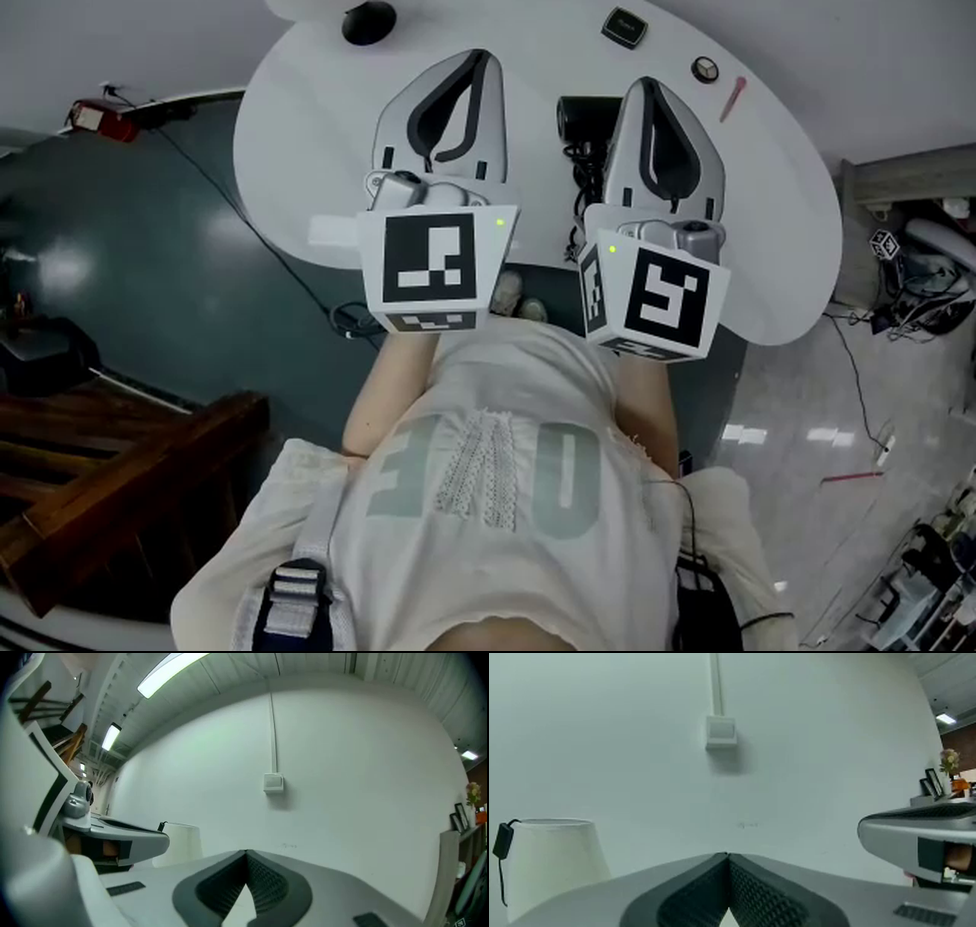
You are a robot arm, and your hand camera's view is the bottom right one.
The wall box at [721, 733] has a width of 3.2 inches.
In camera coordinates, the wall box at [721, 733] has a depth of 19.6 inches.
